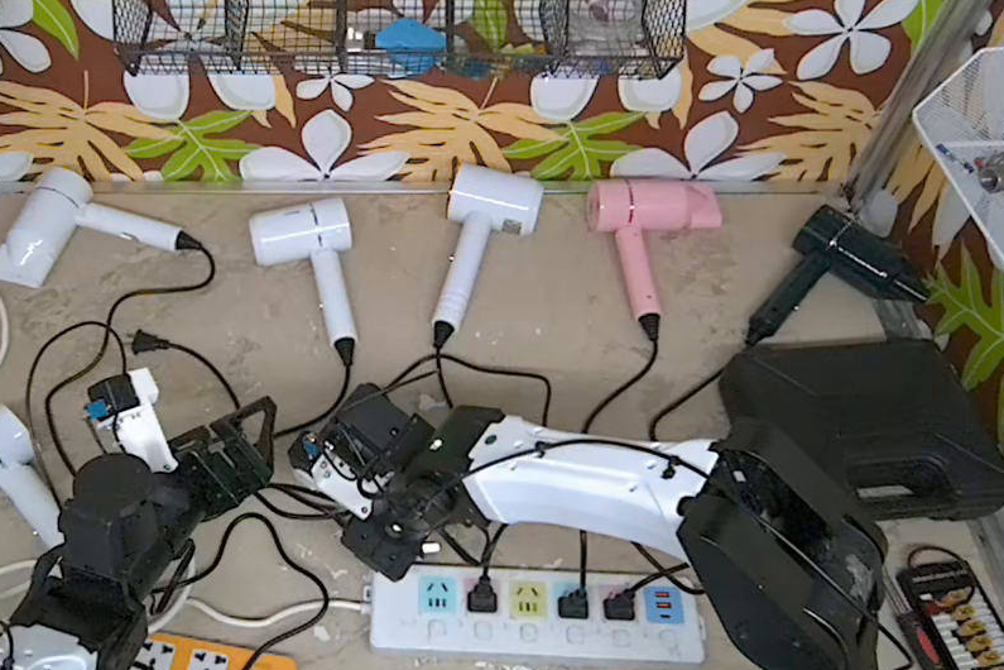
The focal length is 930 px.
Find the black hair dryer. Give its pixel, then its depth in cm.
(840, 243), 110.9 cm
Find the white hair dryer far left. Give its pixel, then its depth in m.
(57, 204), 1.142 m
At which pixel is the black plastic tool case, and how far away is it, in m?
(917, 445), 0.919 m
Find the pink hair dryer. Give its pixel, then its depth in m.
(627, 209), 1.136 m
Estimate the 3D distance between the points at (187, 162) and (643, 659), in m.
0.814
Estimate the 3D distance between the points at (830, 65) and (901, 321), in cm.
33.5
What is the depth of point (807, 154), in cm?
123.7
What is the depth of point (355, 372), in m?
1.045
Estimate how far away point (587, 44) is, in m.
0.995
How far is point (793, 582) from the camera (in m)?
0.505
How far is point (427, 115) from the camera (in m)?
1.179
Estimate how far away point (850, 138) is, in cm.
122.0
